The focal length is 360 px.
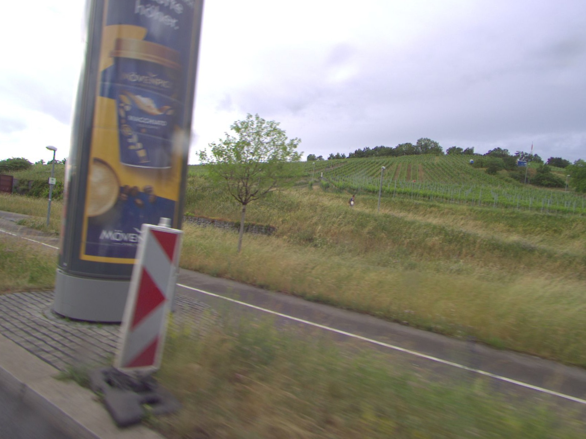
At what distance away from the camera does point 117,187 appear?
13.6 feet

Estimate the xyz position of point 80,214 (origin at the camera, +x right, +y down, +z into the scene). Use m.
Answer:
(-2.39, -0.05, 4.07)

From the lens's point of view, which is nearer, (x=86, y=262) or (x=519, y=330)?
(x=86, y=262)

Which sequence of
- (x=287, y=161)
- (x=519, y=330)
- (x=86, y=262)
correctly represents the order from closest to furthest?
(x=86, y=262)
(x=519, y=330)
(x=287, y=161)

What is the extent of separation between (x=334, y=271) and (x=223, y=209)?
1817cm

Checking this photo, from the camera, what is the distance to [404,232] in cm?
2342

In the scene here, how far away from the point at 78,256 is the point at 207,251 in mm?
8178

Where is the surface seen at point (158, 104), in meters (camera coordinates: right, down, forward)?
(-1.59, -1.30, 4.29)

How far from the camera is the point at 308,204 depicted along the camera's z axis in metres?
27.7

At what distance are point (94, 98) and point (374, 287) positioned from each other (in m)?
7.63

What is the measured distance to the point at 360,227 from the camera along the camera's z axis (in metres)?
24.1

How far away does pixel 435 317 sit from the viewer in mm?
8090

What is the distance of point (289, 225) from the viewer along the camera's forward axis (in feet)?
78.8

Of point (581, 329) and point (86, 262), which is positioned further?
point (581, 329)

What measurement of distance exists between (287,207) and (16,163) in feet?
154

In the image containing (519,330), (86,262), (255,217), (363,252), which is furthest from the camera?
(255,217)

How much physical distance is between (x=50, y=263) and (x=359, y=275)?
25.5 ft

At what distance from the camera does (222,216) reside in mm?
28279

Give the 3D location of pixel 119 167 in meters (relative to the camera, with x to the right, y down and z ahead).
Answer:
(-1.98, -0.58, 4.14)

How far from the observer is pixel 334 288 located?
31.6 ft

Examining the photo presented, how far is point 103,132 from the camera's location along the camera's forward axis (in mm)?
4084

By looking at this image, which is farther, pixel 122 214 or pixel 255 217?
pixel 255 217

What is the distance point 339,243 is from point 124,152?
18.4m
